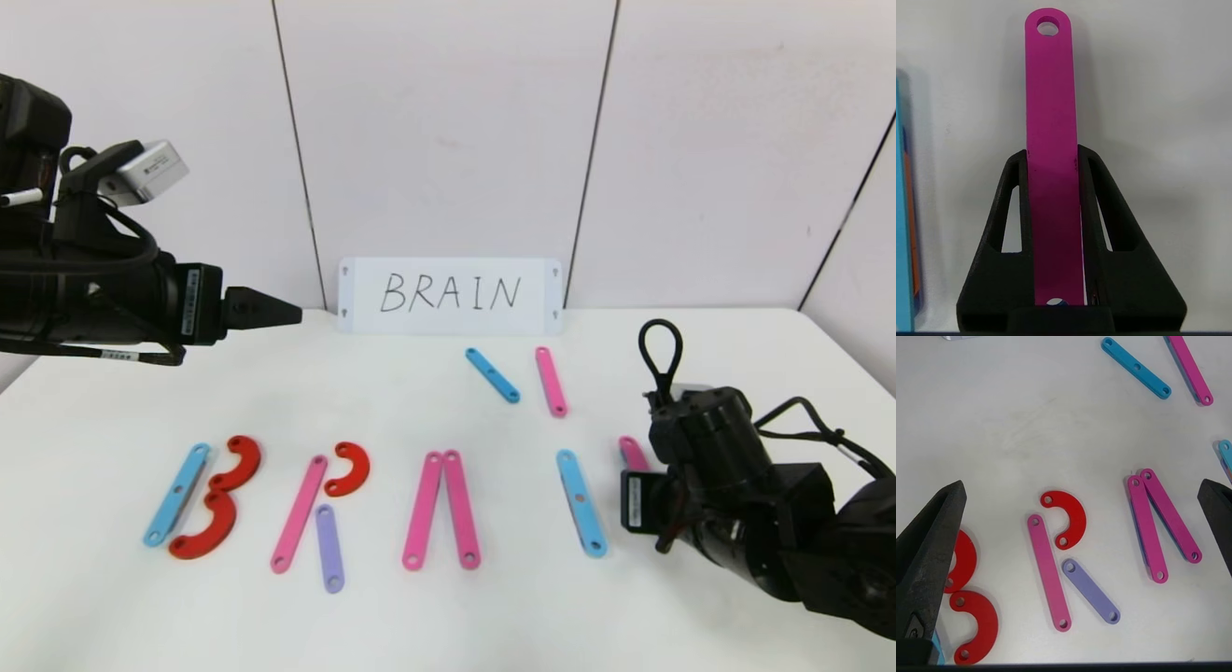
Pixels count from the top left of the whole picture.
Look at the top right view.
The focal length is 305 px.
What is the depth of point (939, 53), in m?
0.139
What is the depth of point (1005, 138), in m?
0.135
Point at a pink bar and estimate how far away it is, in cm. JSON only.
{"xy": [1052, 117], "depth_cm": 12.2}
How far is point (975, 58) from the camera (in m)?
0.138
